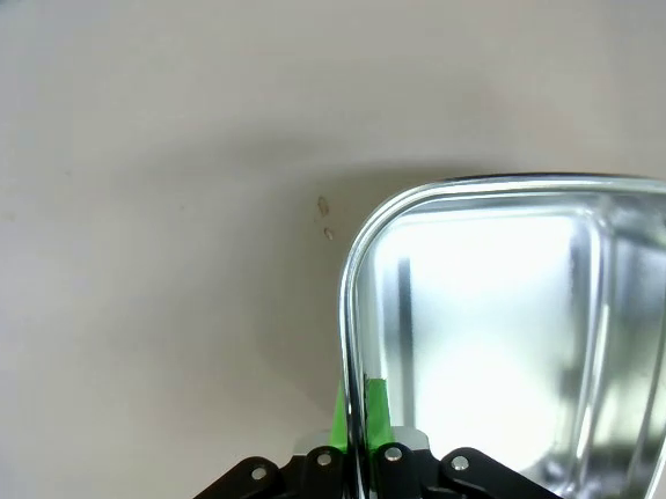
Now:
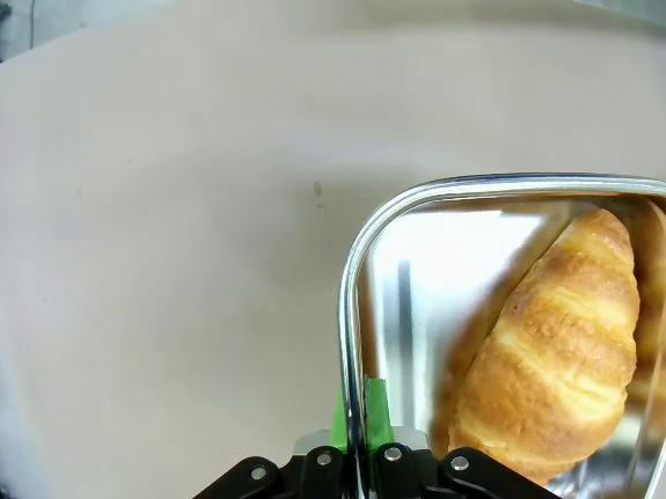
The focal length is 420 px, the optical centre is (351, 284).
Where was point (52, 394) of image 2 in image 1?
[11, 453]
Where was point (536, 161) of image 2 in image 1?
[609, 168]
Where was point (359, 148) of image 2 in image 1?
[381, 148]
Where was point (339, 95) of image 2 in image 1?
[353, 72]
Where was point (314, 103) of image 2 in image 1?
[317, 84]
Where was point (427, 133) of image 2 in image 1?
[475, 127]
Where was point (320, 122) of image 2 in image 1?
[325, 110]
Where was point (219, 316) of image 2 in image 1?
[194, 378]
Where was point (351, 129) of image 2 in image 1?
[370, 120]
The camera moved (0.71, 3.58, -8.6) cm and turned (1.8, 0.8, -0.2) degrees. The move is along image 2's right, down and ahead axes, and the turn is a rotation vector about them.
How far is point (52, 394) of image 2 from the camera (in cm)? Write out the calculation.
Match in image 1: (11, 453)
Lens distortion: too large to triangulate
Estimated depth ≈ 30.3 cm
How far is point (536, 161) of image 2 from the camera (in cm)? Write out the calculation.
Match in image 1: (609, 168)
Lens distortion: too large to triangulate
Estimated depth ≈ 31.4 cm
